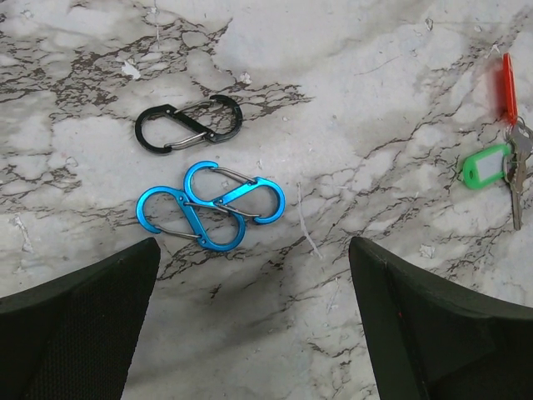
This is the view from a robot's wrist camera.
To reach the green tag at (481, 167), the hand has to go right.
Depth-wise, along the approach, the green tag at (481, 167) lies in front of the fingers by 7.1cm.
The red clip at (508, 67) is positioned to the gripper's right.
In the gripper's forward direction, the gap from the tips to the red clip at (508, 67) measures 12.4cm.
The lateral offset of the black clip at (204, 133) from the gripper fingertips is 2.4cm left.
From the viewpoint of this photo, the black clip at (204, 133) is 15.6cm away.
